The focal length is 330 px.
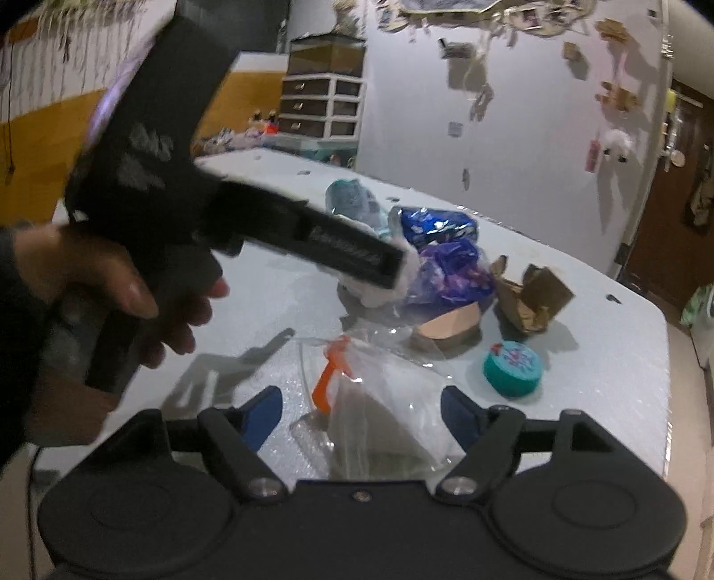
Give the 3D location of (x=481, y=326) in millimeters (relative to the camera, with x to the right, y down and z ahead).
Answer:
(110, 16, 301)

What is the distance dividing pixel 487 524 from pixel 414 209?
382 mm

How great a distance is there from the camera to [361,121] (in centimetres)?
131.3

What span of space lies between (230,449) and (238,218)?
85mm

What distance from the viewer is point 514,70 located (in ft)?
2.591

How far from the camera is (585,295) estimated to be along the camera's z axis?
37.8cm

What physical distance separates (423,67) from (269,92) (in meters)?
0.866

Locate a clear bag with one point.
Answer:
[379,402]

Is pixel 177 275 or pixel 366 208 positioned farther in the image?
pixel 366 208

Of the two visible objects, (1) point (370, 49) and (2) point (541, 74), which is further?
(1) point (370, 49)

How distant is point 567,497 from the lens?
0.150 ft

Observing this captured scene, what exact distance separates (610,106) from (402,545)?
3.646 ft

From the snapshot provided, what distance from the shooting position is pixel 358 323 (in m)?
0.287

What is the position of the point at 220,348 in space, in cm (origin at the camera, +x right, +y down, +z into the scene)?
(-11.4, 3.1, 24.4)

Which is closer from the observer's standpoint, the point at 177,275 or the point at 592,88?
the point at 177,275

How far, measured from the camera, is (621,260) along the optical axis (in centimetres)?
82.8

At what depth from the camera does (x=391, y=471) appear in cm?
17.2

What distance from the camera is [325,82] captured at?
1.095m
